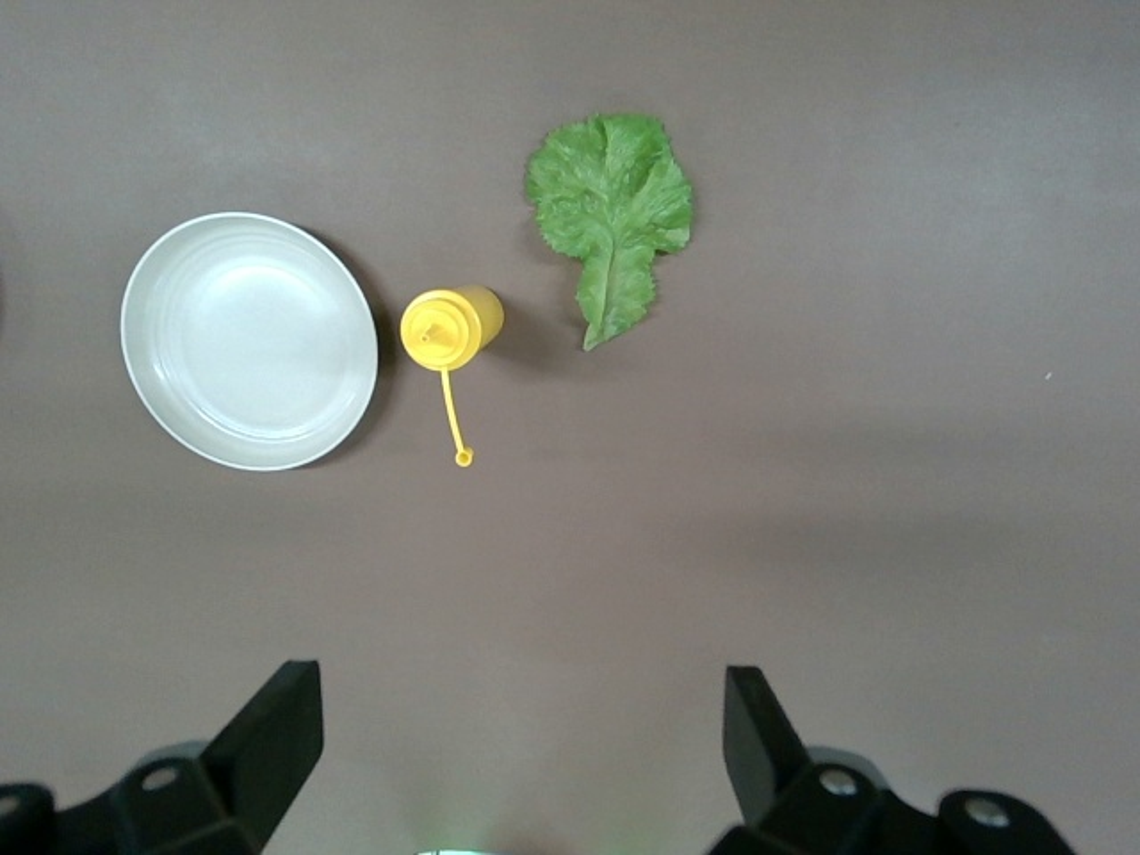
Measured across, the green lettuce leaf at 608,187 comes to 0.108 metres.
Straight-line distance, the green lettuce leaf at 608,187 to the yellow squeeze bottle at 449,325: 0.186 metres.
